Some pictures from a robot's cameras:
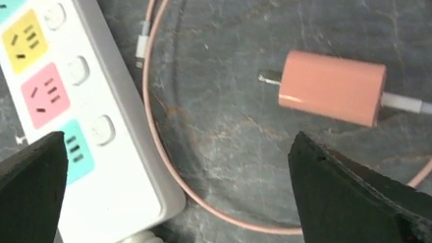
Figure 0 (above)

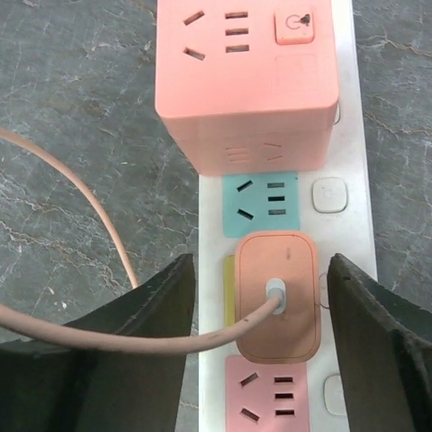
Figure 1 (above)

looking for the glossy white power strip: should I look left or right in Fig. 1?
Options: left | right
right

